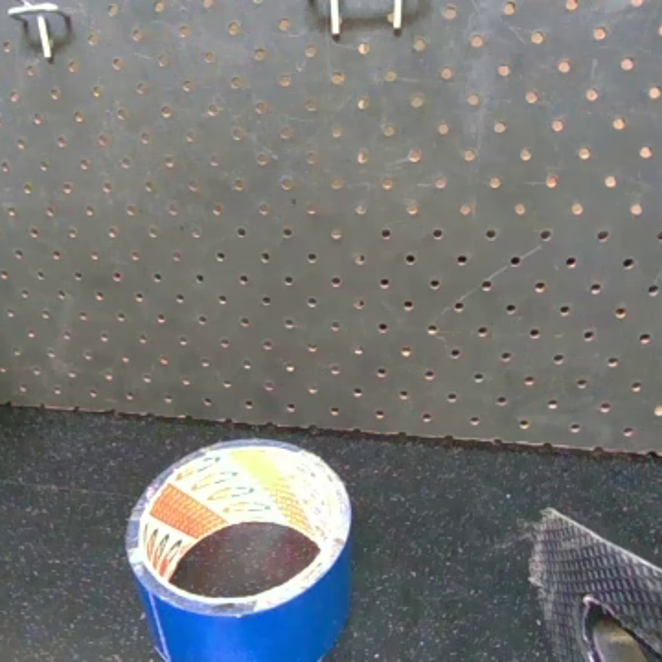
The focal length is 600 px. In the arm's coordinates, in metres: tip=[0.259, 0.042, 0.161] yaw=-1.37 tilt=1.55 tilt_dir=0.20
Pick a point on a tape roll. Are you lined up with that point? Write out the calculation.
Tape roll: at (252, 480)
Spot straight below the gripper: below the image
Error right in the image ≈ -0.014 m
Error up in the image ≈ 0.139 m
Image right, in the arm's axes = (cos(yaw), sin(yaw)) = (cos(-1.37), sin(-1.37)) = (0.199, -0.980)
Image up, in the arm's axes = (-sin(yaw), cos(yaw)) = (0.980, 0.199)
Move = error right × image right + error up × image up = -0.014 × (0.199, -0.980) + 0.139 × (0.980, 0.199) = (0.133, 0.041) m
Goal = tip + move = (0.259, 0.042) + (0.133, 0.041) = (0.392, 0.083) m
Distance to move = √(0.133² + 0.041²) = 0.139 m
Lined up (within 0.02 m)? 0.139 ≥ 0.02, so no
